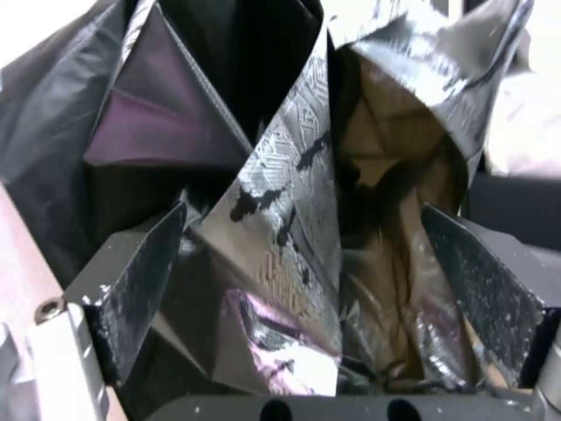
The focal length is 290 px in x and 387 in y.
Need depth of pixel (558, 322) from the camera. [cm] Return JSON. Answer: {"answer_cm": 6.8}
